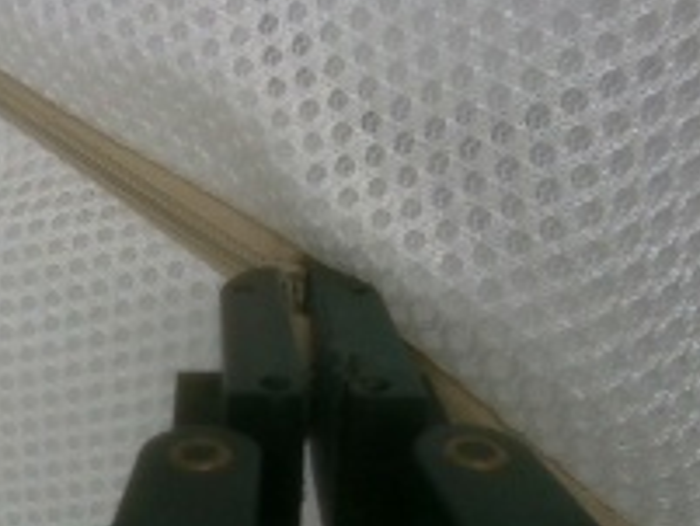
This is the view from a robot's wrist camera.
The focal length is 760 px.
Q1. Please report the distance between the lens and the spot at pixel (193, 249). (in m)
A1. 0.100 metres.

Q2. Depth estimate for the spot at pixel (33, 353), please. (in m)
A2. Roughly 0.101 metres.

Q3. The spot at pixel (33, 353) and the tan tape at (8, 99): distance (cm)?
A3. It comes to 3.8 centimetres.

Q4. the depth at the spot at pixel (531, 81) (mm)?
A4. The spot at pixel (531, 81) sits about 100 millimetres away.

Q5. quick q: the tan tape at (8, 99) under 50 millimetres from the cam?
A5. nope

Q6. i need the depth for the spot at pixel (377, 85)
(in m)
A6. The depth is 0.090 metres.

